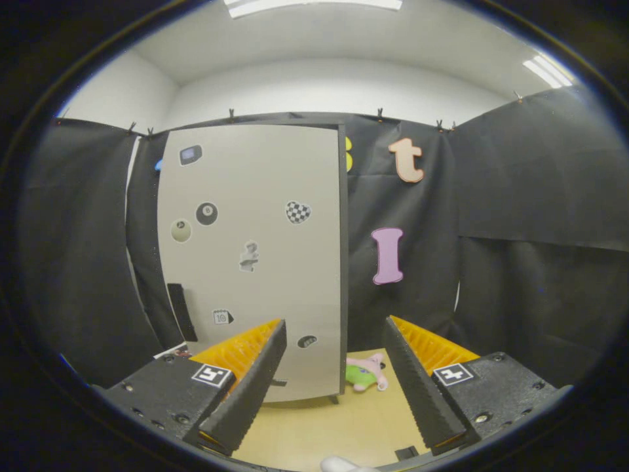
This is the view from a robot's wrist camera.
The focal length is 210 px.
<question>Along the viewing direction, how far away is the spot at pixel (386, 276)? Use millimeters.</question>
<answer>1021 mm</answer>
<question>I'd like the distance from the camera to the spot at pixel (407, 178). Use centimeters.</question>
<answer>98.9 cm</answer>
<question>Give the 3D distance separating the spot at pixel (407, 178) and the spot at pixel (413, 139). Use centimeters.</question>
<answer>29.4 cm</answer>
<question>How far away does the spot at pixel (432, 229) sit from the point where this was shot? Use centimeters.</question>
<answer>98.9 cm</answer>
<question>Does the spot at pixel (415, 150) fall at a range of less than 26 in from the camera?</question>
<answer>no</answer>
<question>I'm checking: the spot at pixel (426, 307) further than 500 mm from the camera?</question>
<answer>yes</answer>
